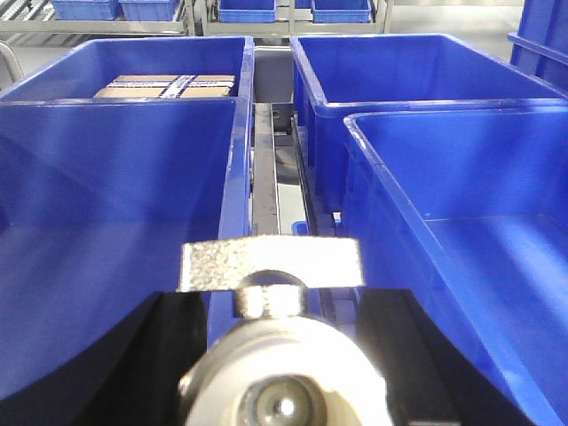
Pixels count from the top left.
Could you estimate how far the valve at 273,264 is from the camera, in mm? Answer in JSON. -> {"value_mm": 109}
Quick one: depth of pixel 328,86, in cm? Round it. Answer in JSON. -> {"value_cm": 92}
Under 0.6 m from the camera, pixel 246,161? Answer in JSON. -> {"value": true}
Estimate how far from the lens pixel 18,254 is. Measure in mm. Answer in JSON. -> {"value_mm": 549}
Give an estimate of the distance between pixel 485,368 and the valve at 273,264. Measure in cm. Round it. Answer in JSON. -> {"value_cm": 16}
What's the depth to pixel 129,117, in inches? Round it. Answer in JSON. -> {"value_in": 21}
